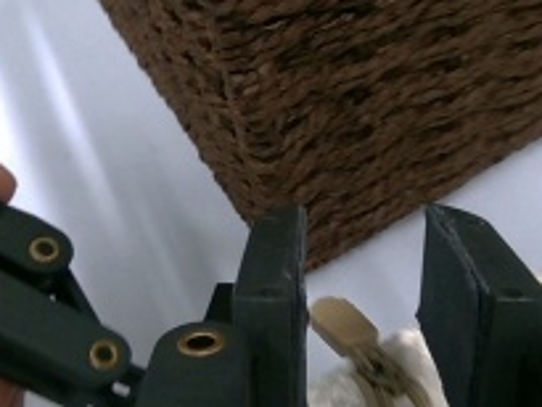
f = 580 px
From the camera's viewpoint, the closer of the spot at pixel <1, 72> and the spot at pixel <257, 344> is the spot at pixel <257, 344>.
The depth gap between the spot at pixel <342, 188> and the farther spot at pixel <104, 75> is 4.1in.
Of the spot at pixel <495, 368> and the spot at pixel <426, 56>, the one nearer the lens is the spot at pixel <495, 368>.
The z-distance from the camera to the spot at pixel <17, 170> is 9.5in.
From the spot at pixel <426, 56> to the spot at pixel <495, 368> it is 3.6in.
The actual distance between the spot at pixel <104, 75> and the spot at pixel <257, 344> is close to 8.7in.
